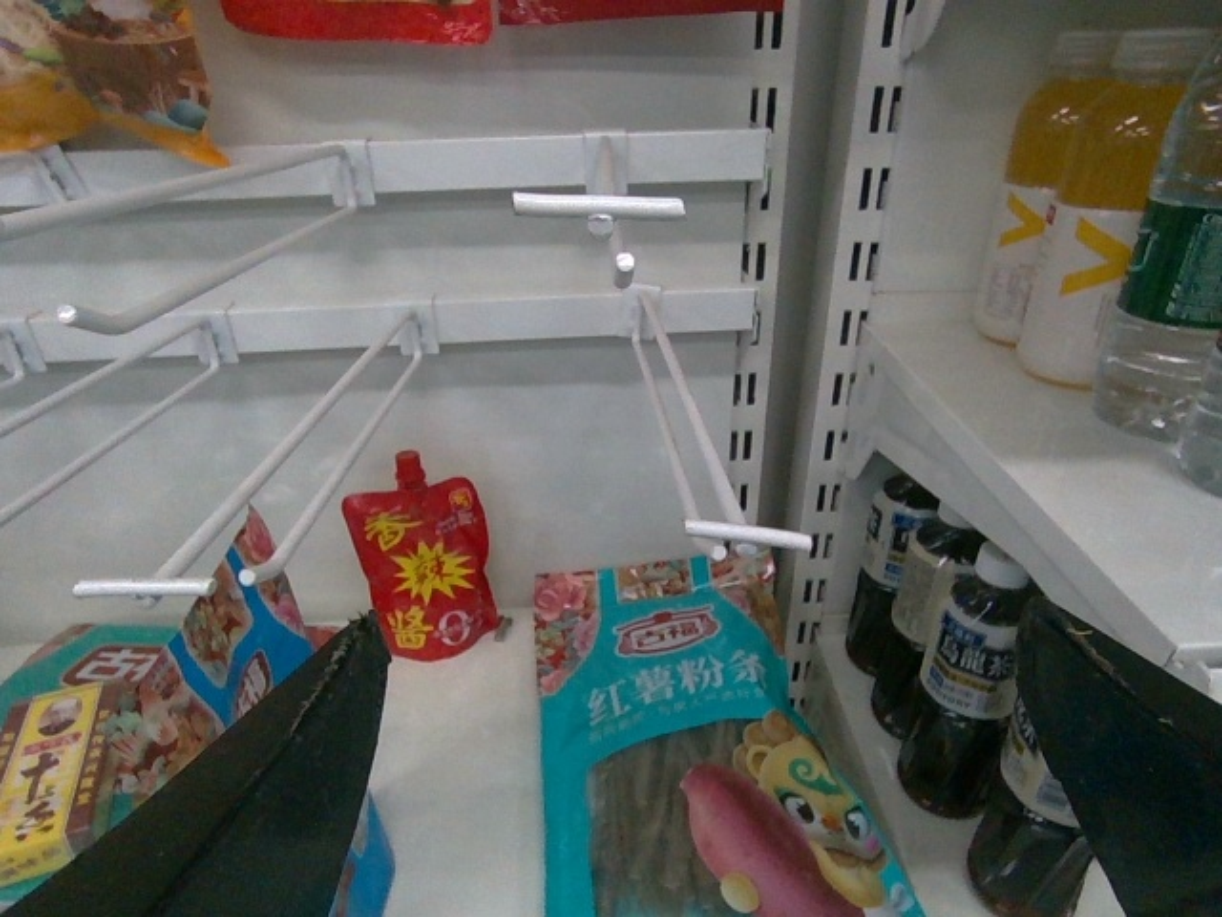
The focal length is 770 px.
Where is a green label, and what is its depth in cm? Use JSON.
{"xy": [1173, 285], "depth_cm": 35.5}
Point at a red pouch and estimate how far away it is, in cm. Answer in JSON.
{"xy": [417, 533], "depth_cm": 55.2}
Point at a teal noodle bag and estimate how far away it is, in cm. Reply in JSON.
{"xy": [694, 797], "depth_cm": 42.9}
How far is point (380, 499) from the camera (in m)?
0.53
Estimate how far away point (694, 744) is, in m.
0.46
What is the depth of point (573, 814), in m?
0.45
